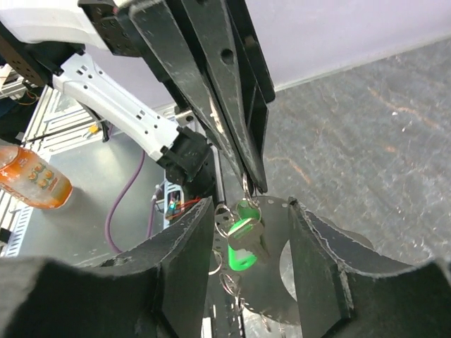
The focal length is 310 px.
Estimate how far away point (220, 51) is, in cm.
17.1
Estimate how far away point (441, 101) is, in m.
0.616
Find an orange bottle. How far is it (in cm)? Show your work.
Pixel: (17, 172)
Edges: (7, 191), (31, 151)
Apparent size = √((31 − 7)² + (191 − 151)²) = 47 px
Actual size ≈ 9.3 cm
Distance from the camera = focal length × actual size ÷ apparent size = 310 × 9.3 ÷ 47 = 61.3 cm
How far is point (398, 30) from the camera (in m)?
0.783
